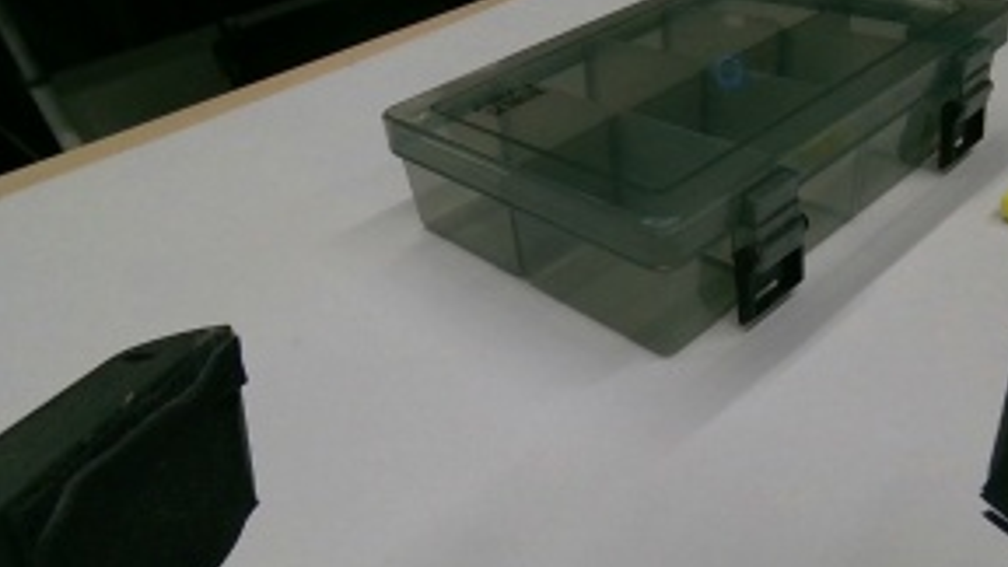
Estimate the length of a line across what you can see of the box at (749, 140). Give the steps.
Real size ≈ 21.0 cm
Endpoints: (476, 253), (1007, 34)
Size in pixels = √((1007 - 476)² + (253 - 34)²) = 574 px
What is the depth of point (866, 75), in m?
0.245
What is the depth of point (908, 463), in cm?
17.8
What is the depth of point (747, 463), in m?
0.184
